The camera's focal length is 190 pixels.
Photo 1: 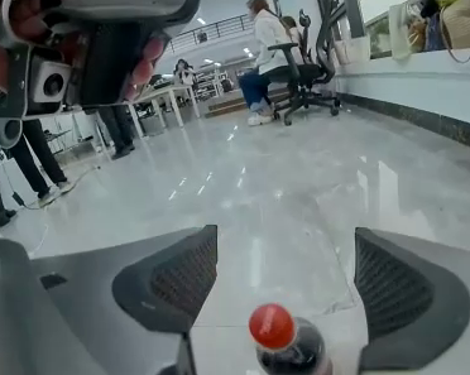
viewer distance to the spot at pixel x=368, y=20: 106.0 cm
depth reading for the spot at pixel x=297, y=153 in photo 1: 95.6 cm
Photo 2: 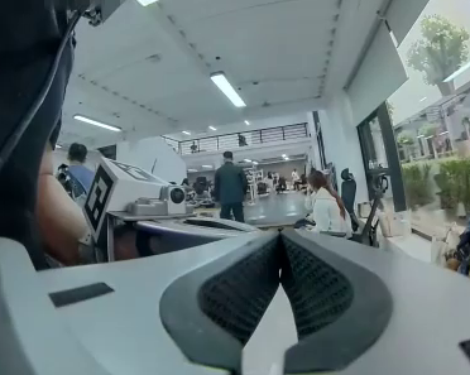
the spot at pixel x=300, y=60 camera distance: 229.4 cm
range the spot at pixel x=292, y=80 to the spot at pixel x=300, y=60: 64.6 cm
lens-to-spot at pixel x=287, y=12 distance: 139.7 cm
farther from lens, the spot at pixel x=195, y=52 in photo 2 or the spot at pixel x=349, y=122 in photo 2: the spot at pixel x=349, y=122 in photo 2
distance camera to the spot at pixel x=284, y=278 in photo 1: 41.2 cm
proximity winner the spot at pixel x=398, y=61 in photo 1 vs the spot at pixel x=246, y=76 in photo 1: the spot at pixel x=398, y=61 in photo 1
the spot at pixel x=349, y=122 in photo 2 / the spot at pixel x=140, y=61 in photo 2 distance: 344.2 cm
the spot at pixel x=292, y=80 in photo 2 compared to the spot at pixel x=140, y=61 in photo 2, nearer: the spot at pixel x=140, y=61 in photo 2
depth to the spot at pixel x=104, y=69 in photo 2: 236.1 cm
